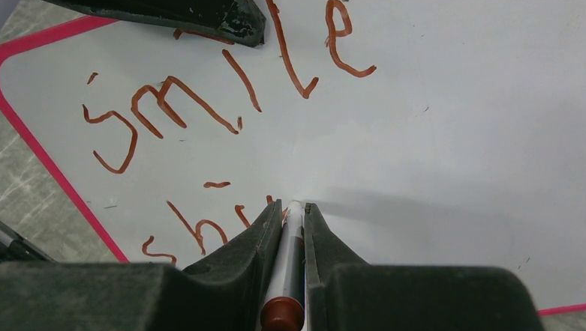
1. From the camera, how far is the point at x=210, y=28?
14.6 cm
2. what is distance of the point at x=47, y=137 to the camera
18.7 cm
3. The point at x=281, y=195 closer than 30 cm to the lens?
yep
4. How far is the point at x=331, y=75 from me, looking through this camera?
16.2 cm
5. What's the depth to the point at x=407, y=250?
21.4 cm
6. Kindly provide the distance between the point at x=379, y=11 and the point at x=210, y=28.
7.7 cm
